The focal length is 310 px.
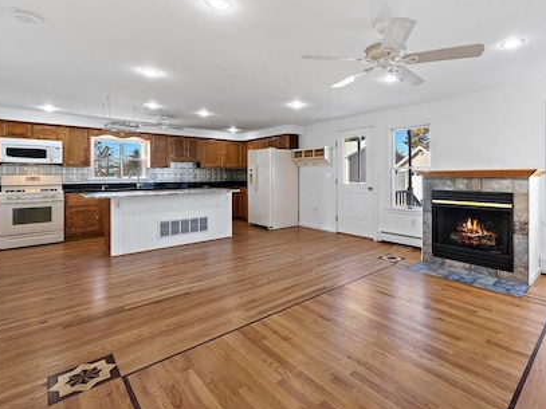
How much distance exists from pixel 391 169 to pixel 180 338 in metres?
4.22

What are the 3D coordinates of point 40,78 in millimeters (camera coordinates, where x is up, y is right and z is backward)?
(1601, -2787, -4239)

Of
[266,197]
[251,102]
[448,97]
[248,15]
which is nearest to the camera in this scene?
[248,15]

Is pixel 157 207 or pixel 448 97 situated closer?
pixel 448 97

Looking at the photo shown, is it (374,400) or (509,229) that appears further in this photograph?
(509,229)

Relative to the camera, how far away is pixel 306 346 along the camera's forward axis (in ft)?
7.86

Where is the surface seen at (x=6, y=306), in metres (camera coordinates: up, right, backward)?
(-0.92, -2.44, -3.51)

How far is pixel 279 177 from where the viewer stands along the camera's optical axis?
724 cm

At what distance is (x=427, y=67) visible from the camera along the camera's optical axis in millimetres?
3046

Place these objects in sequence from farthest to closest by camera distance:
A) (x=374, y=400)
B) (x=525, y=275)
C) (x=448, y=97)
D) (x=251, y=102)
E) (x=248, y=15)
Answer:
(x=251, y=102) → (x=448, y=97) → (x=525, y=275) → (x=248, y=15) → (x=374, y=400)

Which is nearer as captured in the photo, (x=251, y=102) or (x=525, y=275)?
(x=525, y=275)

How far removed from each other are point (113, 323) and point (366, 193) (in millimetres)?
4404

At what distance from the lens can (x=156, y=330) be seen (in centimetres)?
282

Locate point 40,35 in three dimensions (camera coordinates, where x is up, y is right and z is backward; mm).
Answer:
(1460, -1914, -2871)

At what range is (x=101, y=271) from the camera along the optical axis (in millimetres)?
4508

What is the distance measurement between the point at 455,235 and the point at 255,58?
3399 millimetres

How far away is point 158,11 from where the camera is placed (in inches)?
89.7

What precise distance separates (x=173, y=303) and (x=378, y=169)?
3.98m

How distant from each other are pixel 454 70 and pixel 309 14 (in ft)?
6.67

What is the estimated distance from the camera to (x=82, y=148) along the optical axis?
696 centimetres

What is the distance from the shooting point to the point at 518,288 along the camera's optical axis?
3106mm

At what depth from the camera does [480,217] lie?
3678 millimetres

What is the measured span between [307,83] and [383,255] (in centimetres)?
280
